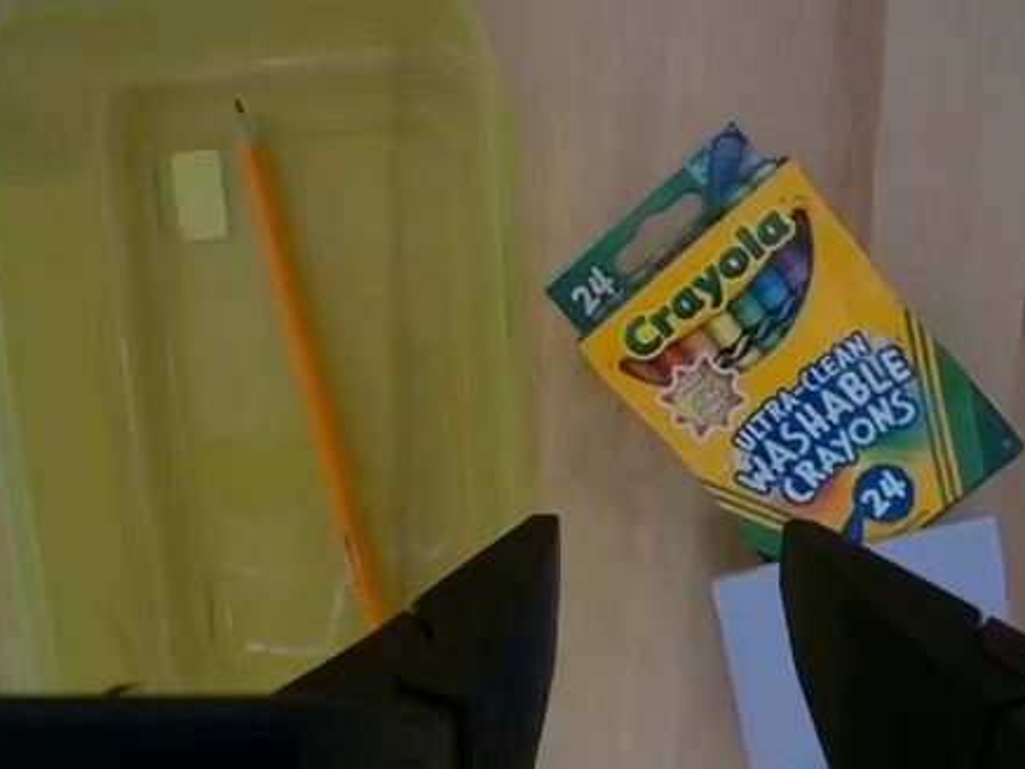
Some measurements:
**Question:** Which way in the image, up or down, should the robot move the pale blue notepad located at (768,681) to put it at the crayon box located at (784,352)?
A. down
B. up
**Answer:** B

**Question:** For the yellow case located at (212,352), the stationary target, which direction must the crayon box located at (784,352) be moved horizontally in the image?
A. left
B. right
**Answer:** A

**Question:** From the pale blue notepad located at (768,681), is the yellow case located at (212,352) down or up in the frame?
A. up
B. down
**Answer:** A

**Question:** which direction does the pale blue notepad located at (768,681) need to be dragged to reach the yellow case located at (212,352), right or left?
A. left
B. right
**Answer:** A

